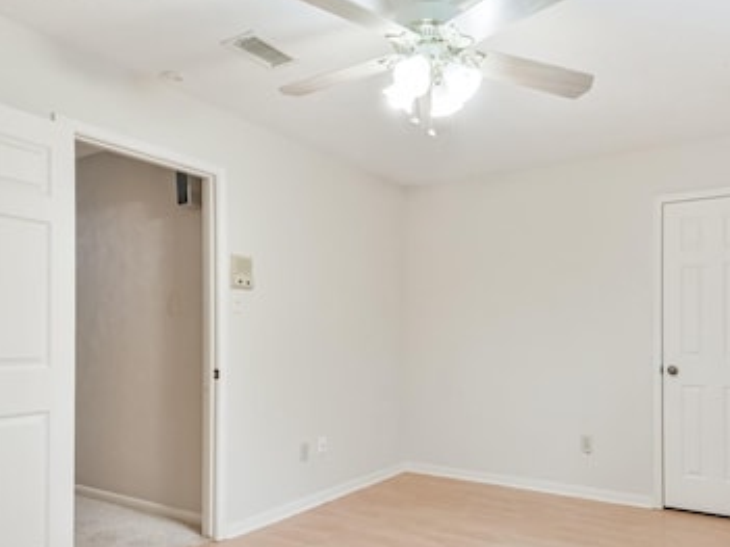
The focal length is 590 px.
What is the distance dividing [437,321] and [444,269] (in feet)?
1.41

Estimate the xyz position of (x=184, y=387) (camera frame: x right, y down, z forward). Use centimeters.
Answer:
(-113, 74, 380)

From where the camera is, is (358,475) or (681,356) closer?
(681,356)

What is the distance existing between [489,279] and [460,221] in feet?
1.79

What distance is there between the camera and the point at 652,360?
3767 mm

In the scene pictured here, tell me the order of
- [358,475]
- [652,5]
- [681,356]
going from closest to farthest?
[652,5]
[681,356]
[358,475]

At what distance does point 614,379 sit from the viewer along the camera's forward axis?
391 cm

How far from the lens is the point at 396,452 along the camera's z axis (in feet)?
15.7

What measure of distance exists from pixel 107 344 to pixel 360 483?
206 cm

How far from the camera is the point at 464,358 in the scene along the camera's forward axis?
15.2 feet

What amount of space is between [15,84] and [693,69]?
9.76 ft

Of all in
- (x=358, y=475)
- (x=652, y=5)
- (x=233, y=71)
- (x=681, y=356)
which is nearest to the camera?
(x=652, y=5)

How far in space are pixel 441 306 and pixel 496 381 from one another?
0.76 m

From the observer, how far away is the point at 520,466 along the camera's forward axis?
4.26 meters

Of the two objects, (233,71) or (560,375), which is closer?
(233,71)

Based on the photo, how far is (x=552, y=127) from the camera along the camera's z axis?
3.58m

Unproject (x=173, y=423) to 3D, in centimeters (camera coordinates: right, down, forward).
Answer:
(-121, 97, 382)

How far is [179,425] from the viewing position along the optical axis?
3788 mm

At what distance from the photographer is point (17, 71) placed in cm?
266

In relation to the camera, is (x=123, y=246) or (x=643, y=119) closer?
(x=643, y=119)

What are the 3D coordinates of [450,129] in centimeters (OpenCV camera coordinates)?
(54, -87, 370)

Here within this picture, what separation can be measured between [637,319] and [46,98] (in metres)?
3.56

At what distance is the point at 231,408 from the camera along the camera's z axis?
11.2 feet
